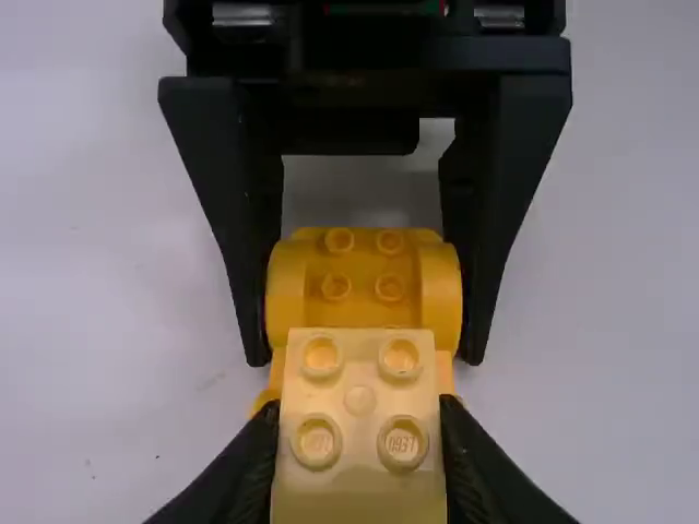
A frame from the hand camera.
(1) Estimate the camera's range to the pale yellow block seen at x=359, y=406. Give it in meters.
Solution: The pale yellow block seen at x=359, y=406 sits about 0.083 meters away.
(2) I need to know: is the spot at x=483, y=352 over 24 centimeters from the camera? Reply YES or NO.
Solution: NO
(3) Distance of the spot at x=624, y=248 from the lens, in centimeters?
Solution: Somewhere near 16.0 centimeters.
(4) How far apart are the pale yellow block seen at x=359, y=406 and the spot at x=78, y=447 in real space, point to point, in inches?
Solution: About 4.1 inches apart.
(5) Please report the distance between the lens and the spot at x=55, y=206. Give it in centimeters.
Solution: Close to 17.6 centimeters.
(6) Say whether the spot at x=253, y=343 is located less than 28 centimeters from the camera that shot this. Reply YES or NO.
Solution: YES
